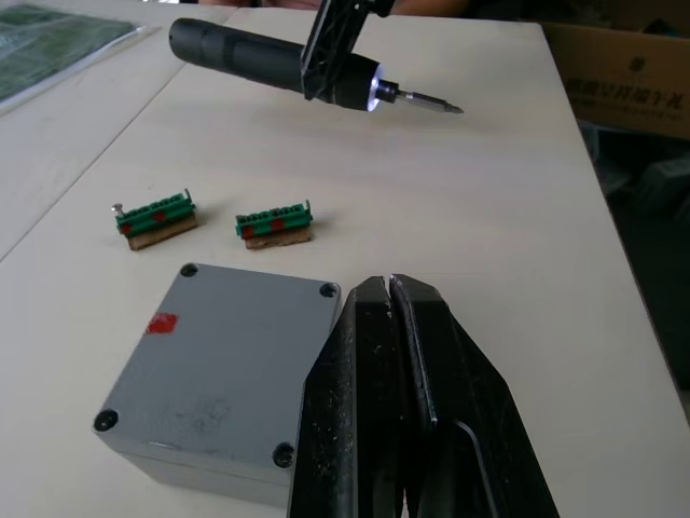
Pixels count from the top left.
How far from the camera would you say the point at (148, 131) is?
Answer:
Roughly 35.9 centimetres from the viewpoint.
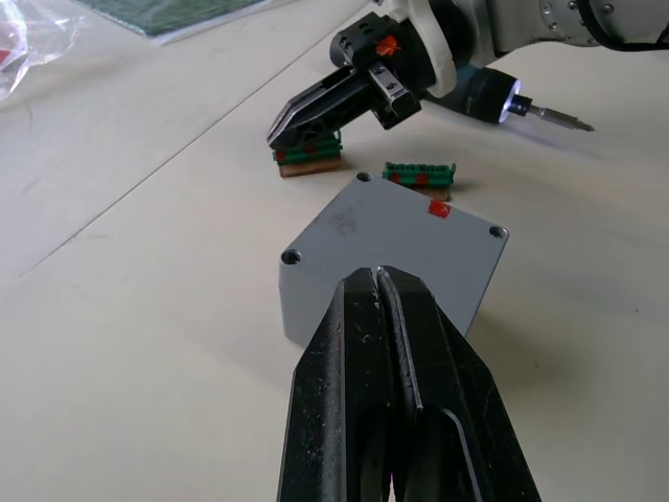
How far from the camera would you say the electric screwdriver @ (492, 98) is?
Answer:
Roughly 32.8 centimetres from the viewpoint.
